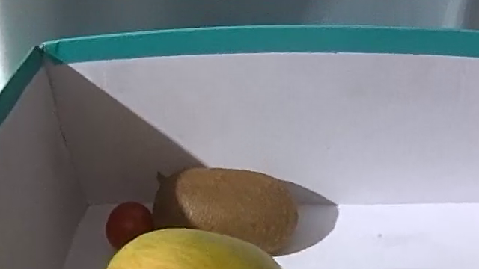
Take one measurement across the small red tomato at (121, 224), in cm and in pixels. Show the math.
True size ≈ 2.6 cm
Opposite edges: (105, 234), (148, 209)
Size in pixels = √((148 − 105)² + (234 − 209)²) = 50 px
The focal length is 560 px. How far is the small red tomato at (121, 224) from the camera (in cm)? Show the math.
Depth = focal length × true size ÷ size in pixels = 560 × 2.6 ÷ 50 = 29.1 cm
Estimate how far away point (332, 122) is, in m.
0.264
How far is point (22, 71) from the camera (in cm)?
23.5
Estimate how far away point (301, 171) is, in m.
0.288
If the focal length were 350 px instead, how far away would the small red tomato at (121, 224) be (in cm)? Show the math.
Depth = focal length × true size ÷ size in pixels = 350 × 2.6 ÷ 50 = 18.2 cm
